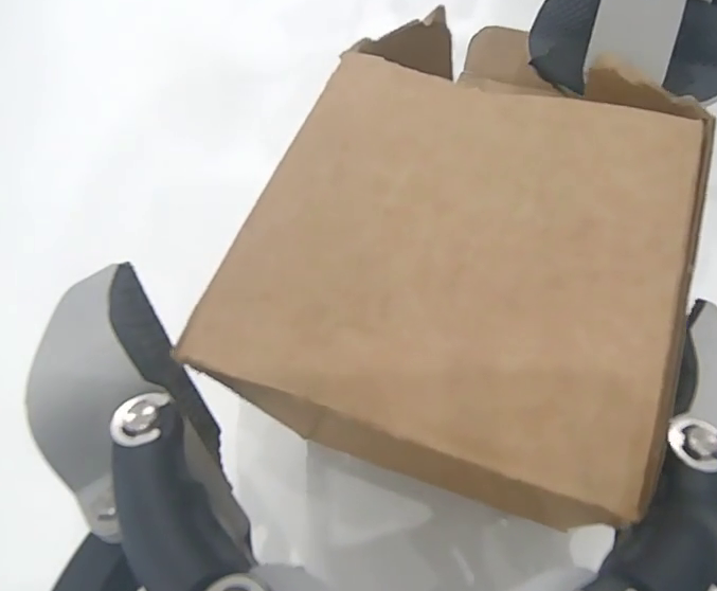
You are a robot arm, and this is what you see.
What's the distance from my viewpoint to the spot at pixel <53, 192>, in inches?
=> Roughly 9.1 inches from the viewpoint.
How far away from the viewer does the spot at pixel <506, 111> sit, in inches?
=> Close to 3.8 inches.
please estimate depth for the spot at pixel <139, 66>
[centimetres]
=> About 26.1 centimetres.
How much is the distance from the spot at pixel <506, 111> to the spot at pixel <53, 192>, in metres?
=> I'd say 0.210 metres.
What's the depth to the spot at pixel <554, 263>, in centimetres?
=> Close to 8.2 centimetres.
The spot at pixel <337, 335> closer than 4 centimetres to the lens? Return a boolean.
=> false
